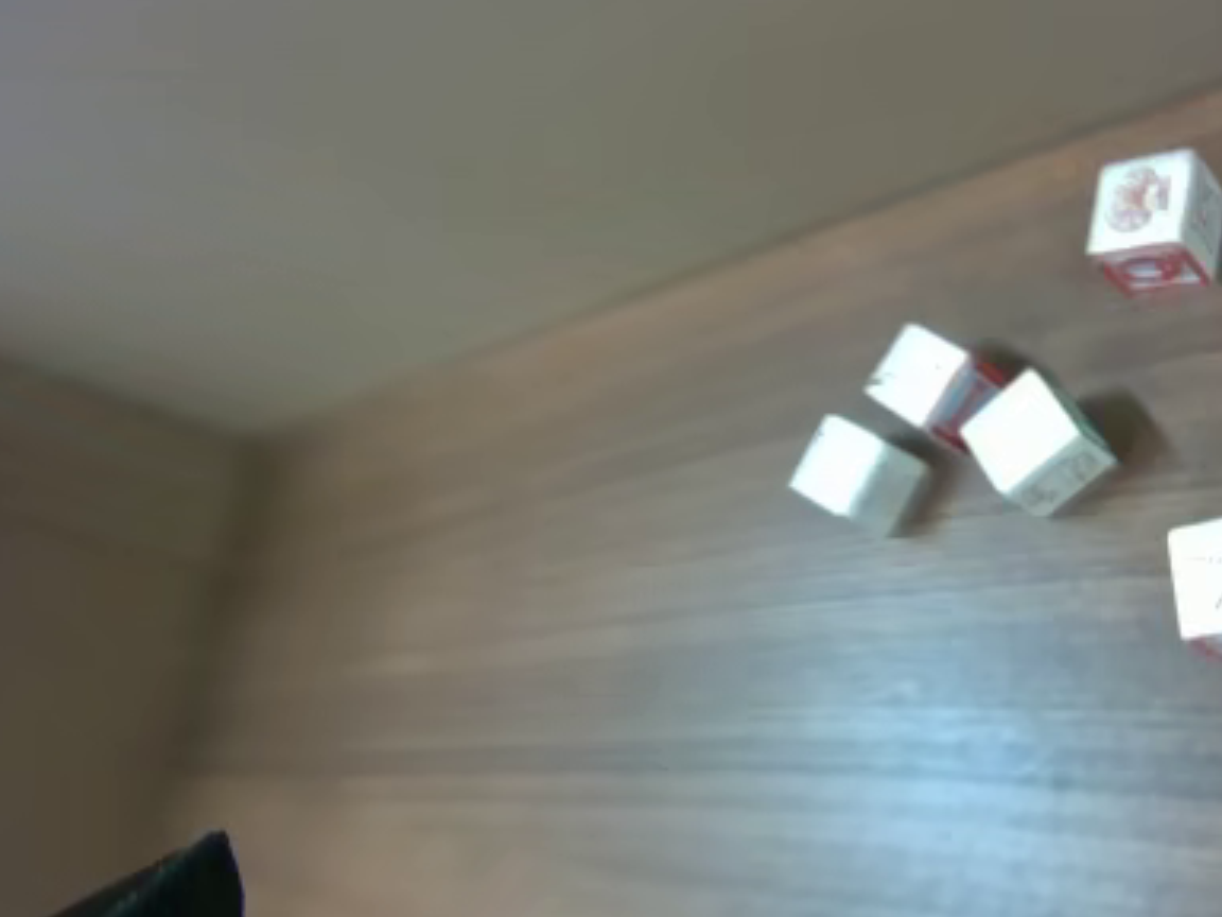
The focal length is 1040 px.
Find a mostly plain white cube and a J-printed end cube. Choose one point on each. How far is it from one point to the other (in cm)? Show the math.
Mostly plain white cube: pixel (857, 479), depth: about 36.0 cm
J-printed end cube: pixel (1163, 205), depth: about 30.6 cm
Offset across the image: about 11.6 cm
Depth offset = 36.0 - 30.6 = 5.4 cm
Distance = sqrt(offset across the image^2 + depth offset^2) = sqrt(11.6^2 + 5.4^2) = 12.8 cm
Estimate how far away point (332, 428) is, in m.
0.76
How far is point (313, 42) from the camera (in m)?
0.37
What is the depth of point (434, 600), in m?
0.59
